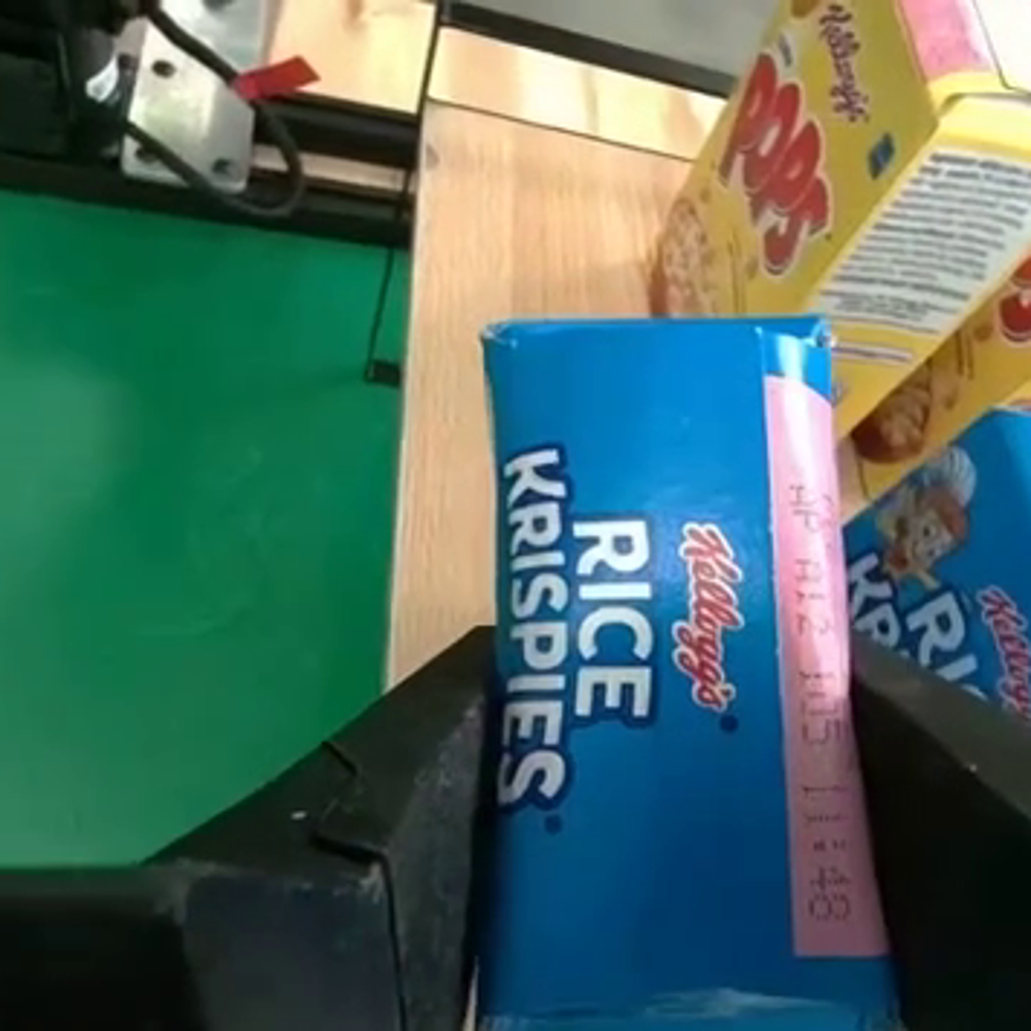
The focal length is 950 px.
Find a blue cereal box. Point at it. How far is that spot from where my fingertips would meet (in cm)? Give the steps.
Where the fingertips would meet: at (681, 682), depth ≈ 10.9 cm
Blue cereal box: at (687, 916), depth ≈ 8.0 cm
Forward = object depth − fingertip depth = 8.0 − 10.9 = -2.9 cm
Right of the fingertips ≈ -0.2 cm
Down from the fingertips ≈ 1.5 cm
Straight-line distance = √(forward² + right² + down²) = √((-2.9)² + (-0.2)² + 1.5²) = 3.3 cm
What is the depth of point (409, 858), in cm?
6.6
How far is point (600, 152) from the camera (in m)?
0.302
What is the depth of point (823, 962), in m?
0.080
